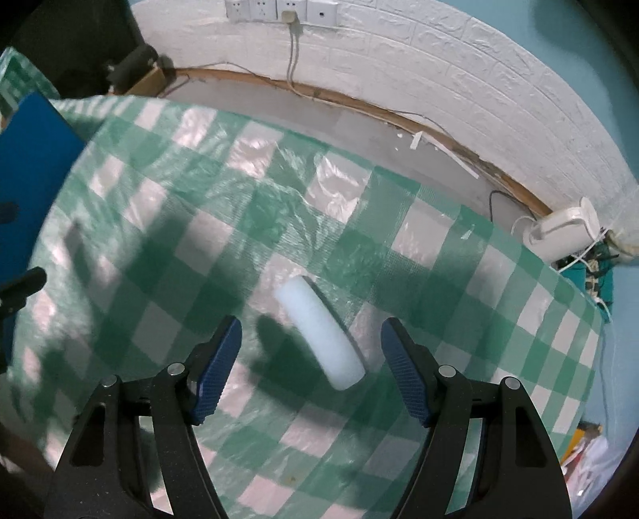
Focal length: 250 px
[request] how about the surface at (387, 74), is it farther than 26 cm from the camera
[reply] yes
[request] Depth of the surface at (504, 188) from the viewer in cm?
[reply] 57.0 cm
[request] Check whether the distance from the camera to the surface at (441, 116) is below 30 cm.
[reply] no
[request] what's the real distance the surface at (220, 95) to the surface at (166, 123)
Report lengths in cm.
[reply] 70.1 cm
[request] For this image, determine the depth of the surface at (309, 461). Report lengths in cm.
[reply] 11.8 cm
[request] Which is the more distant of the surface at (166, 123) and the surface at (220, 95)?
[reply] the surface at (220, 95)
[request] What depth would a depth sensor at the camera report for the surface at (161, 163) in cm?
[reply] 15.1 cm
